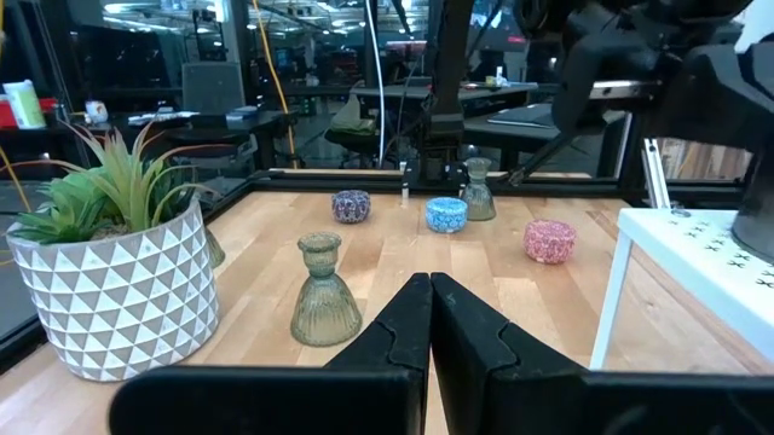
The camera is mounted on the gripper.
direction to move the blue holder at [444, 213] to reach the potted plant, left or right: left
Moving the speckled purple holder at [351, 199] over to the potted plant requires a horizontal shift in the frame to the left.
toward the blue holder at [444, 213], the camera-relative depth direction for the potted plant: farther
